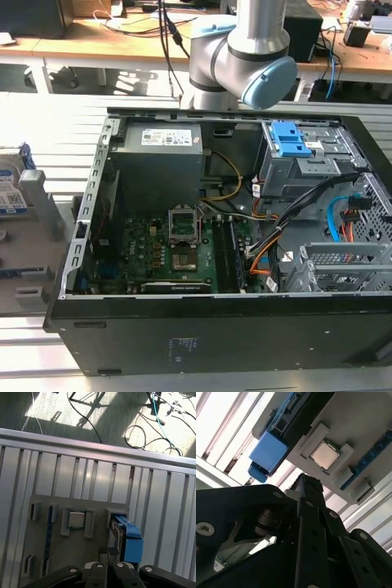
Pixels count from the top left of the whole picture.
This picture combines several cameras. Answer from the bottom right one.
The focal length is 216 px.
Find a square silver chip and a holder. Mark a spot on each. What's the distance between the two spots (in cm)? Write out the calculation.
Square silver chip: pixel (324, 454), depth ≈ 31.4 cm
Holder: pixel (381, 416), depth ≈ 29.1 cm
Gap in the image plane ≈ 8.9 cm
Depth gap = 31.4 − 29.1 = 2.3 cm
Straight-line distance = √(gap in the image plane² + depth gap²) = √(8.9² + 2.3²) = 9.2 cm
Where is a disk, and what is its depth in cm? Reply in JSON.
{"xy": [267, 454], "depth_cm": 16.8}
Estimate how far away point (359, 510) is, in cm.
38.5
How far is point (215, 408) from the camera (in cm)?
30.3
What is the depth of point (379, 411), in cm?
28.8
